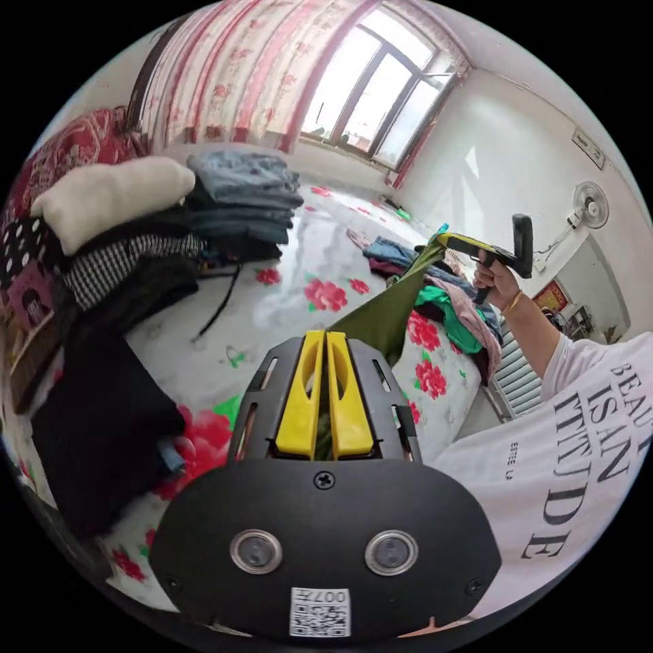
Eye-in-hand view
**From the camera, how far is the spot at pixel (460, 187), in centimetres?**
141.1 centimetres

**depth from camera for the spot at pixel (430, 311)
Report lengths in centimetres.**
71.8 centimetres

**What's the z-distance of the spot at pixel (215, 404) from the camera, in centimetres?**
30.3 centimetres

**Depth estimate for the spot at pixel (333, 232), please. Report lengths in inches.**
34.6 inches

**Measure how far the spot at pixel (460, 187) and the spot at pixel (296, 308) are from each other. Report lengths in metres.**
2.308 metres

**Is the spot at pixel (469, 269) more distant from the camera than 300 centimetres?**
no

